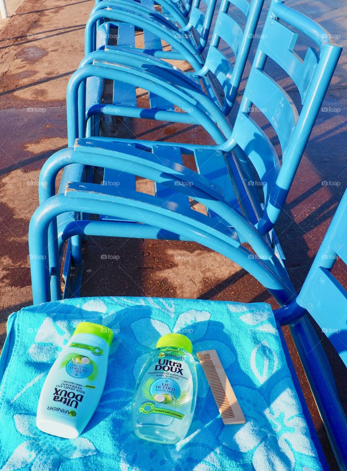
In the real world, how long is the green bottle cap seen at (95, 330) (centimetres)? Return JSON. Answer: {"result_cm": 5}
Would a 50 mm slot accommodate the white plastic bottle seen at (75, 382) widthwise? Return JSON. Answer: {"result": false}
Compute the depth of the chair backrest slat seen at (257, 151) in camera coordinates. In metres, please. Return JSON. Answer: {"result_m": 1.26}
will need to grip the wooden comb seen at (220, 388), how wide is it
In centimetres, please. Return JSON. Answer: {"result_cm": 2}
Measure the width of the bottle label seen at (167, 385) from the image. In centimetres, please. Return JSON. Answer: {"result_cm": 6}
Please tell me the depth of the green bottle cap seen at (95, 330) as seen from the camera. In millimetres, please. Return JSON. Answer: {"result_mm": 847}
